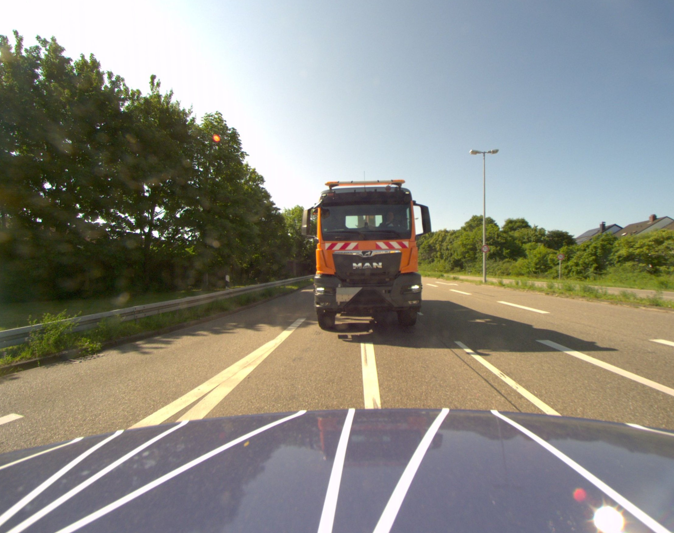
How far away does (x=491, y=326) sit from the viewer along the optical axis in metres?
7.14

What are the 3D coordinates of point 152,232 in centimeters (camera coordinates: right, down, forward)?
(-1034, -189, 1624)

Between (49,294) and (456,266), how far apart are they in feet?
224

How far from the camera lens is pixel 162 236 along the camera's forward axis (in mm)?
19063

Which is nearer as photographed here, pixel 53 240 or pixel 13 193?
pixel 13 193

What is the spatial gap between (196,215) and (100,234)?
4.33 metres

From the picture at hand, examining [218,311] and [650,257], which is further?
[650,257]

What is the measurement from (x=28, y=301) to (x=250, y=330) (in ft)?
45.0

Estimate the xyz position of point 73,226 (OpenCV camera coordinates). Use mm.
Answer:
(-12603, -1893, 14078)

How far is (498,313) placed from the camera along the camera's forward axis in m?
9.04

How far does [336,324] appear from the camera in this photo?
26.8 ft

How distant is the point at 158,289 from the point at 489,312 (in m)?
18.8

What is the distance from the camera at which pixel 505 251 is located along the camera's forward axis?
44.9 m

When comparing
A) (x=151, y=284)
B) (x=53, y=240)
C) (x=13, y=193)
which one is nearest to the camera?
(x=13, y=193)

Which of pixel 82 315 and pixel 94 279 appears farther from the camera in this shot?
pixel 94 279

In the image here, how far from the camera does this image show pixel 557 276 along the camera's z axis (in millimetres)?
30162

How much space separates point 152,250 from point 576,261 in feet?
124

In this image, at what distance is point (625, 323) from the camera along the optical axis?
6.93 m

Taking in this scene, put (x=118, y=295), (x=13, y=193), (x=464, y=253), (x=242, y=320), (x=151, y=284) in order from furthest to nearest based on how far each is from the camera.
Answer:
(x=464, y=253), (x=151, y=284), (x=118, y=295), (x=13, y=193), (x=242, y=320)

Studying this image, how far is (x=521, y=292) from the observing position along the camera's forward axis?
14.3 metres

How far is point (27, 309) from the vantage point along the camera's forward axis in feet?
39.1

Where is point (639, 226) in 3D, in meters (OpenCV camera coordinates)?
(62.10, -8.26, 53.58)

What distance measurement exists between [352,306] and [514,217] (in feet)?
212
